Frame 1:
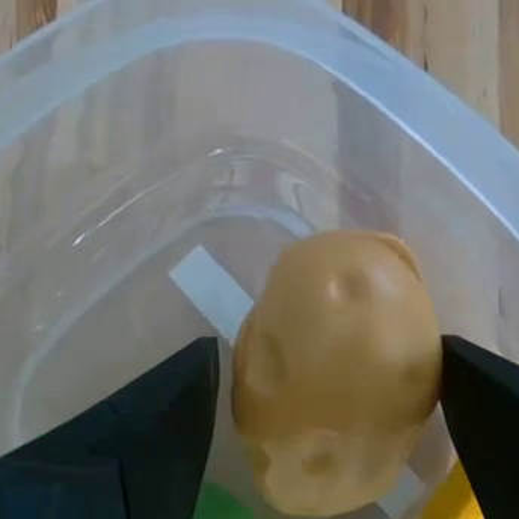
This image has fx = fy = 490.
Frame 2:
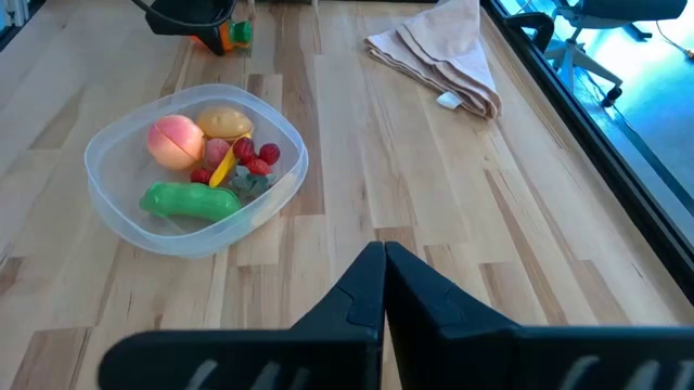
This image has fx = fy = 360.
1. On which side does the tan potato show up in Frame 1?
Right.
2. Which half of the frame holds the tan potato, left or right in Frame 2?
Left.
